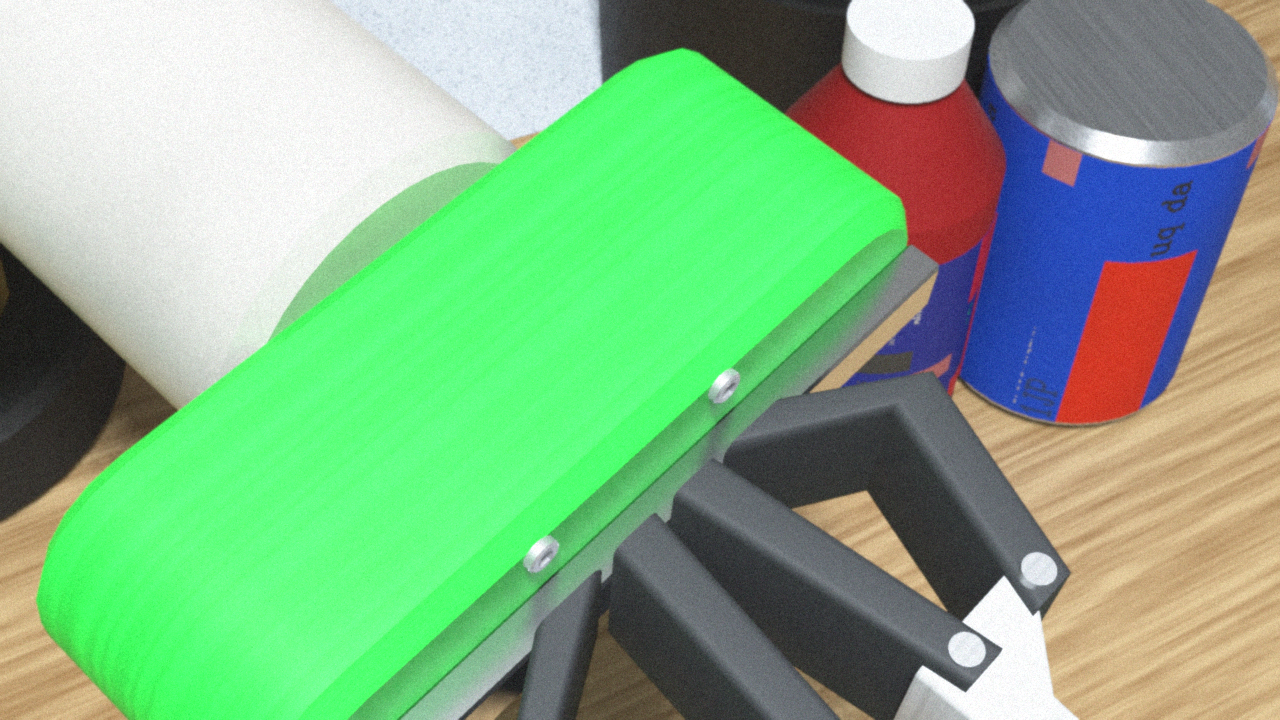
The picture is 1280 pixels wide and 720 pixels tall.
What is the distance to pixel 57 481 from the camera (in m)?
0.48

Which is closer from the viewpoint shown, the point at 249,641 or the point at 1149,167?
the point at 249,641

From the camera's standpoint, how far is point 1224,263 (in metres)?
0.54

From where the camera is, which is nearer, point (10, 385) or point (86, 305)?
point (86, 305)

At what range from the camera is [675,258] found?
227 mm

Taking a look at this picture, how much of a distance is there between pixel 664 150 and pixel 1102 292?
0.807ft

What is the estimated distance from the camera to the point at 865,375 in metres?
0.46

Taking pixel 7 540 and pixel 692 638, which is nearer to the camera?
pixel 692 638

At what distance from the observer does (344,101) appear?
0.746 ft

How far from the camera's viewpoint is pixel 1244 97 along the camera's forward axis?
427 mm

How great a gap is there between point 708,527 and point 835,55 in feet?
0.95

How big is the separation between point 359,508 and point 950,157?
0.802 feet

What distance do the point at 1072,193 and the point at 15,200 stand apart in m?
0.28

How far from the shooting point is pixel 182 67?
0.750 ft

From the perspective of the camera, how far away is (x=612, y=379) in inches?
8.52

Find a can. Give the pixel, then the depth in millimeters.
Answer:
(1109,197), 427 millimeters

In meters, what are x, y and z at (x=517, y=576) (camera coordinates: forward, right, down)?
(0.209, -0.015, 0.027)

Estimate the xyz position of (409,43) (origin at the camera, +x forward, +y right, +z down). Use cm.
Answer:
(61.0, -8.3, -11.4)
